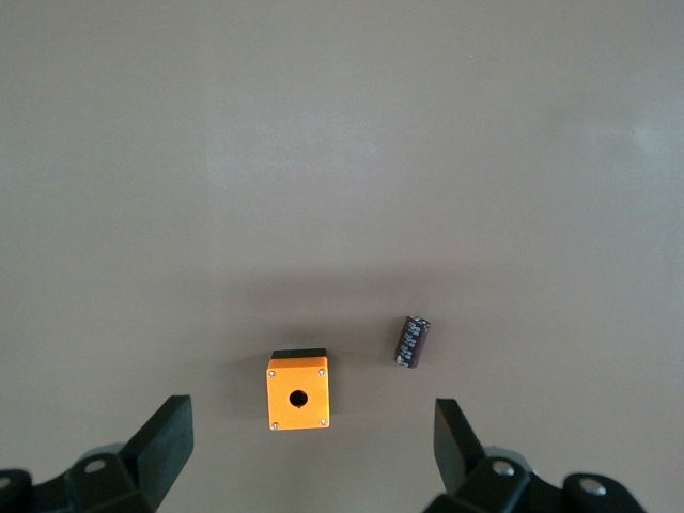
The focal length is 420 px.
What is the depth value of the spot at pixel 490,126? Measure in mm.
Around 519 mm.
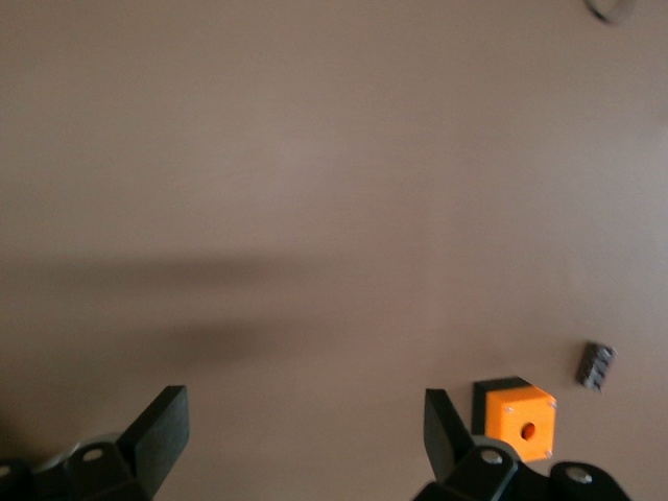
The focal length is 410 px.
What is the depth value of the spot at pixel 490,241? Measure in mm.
Around 503 mm.
